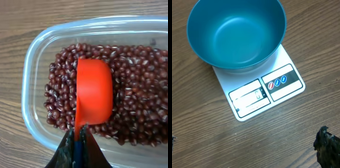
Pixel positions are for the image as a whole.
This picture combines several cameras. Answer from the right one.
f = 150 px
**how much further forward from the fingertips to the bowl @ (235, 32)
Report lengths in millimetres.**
261

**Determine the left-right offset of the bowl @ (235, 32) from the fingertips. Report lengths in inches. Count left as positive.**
0.8

